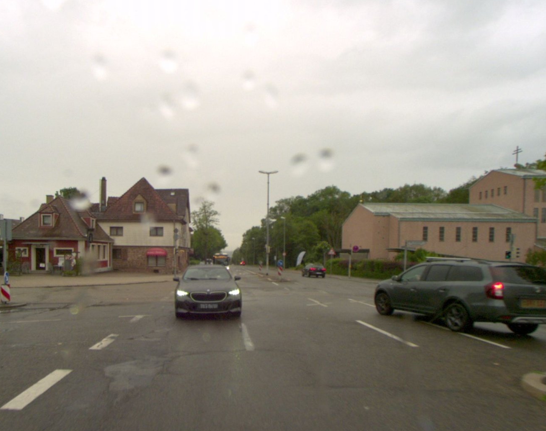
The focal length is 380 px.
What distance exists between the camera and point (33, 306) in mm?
12480

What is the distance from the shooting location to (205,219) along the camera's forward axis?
61719 millimetres

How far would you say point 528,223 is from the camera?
67042 mm

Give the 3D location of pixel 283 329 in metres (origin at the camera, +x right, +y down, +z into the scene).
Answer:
(0.18, 2.71, 8.94)

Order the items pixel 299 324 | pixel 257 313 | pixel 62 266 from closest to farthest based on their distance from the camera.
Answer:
pixel 299 324 → pixel 257 313 → pixel 62 266

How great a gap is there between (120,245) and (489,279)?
39.6 m

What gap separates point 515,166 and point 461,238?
21206 millimetres

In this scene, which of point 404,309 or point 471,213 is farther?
point 471,213

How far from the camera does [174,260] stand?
138 ft

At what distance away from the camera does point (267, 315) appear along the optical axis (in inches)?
441

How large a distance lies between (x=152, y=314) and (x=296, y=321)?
4.58 meters

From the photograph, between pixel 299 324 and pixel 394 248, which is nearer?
pixel 299 324

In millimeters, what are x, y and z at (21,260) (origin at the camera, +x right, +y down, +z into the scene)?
(-19385, 3312, 26159)

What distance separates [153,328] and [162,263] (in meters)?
34.7

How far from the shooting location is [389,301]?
10863 mm

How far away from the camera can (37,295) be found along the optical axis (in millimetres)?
16697

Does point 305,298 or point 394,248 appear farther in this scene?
point 394,248

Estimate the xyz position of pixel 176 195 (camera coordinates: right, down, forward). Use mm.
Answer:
(-13707, -2723, 51903)

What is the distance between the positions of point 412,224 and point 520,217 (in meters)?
16.0

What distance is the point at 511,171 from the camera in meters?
73.6

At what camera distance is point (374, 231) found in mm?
66596

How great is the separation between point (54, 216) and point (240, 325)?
29958 mm

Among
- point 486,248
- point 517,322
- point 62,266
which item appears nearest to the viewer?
point 517,322
